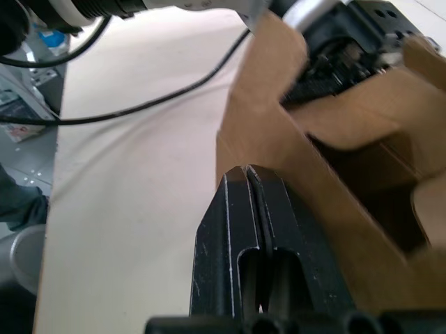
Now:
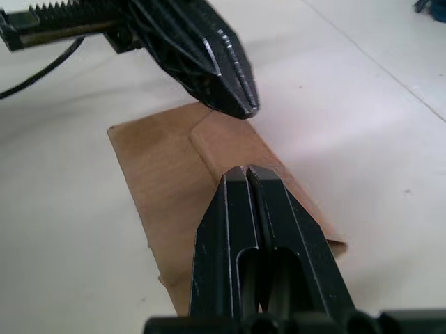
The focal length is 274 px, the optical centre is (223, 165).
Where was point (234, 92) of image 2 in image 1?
moved
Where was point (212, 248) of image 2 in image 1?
on the gripper
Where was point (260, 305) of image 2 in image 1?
on the gripper
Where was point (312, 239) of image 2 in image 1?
on the gripper
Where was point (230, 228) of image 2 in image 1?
on the gripper
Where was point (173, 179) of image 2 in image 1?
hidden
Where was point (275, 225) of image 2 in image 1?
on the gripper
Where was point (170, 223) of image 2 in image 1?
hidden
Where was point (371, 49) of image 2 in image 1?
out of view
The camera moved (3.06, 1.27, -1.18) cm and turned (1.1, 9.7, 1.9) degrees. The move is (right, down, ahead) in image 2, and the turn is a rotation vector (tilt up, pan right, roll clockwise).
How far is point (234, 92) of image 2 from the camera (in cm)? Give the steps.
In image 1: it moved, so can't triangulate
Estimated depth ~ 10.3 cm
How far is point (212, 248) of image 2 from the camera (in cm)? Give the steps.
In image 1: it moves with the camera, so can't triangulate
Estimated depth ~ 6.1 cm
